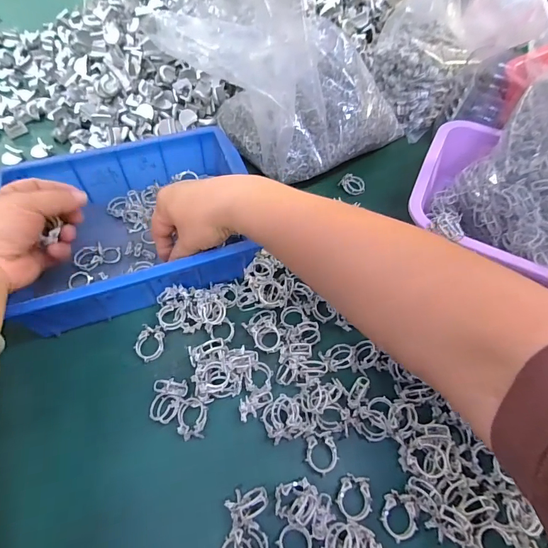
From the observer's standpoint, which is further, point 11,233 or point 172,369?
point 172,369

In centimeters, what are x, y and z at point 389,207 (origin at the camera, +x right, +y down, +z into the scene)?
(15.7, -9.0, 48.6)

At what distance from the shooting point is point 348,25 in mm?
548

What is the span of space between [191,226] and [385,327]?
167 mm

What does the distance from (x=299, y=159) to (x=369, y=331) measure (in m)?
0.259

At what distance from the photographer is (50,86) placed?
1.677ft

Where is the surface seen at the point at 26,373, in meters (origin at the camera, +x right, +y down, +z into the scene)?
(-0.221, 0.088, 0.322)

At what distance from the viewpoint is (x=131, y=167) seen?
40.6 cm

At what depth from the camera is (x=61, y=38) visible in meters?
0.553

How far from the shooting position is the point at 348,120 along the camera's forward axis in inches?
16.50

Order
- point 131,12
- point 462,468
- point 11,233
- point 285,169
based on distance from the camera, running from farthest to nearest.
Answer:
1. point 131,12
2. point 285,169
3. point 462,468
4. point 11,233

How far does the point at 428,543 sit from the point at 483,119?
0.454m

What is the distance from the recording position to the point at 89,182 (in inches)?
15.81

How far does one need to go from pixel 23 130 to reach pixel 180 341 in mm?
386

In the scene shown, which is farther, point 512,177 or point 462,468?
point 512,177

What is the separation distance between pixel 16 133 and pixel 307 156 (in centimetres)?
39.6

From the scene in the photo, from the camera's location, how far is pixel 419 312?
0.219 meters

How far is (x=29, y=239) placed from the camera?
0.268 metres

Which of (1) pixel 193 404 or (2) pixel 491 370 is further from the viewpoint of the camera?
(1) pixel 193 404

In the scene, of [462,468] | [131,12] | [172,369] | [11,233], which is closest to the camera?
[11,233]

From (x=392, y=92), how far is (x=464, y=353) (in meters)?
0.432

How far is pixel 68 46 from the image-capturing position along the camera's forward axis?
0.532 metres

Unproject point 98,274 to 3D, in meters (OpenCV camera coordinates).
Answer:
(-0.185, 0.000, 0.377)
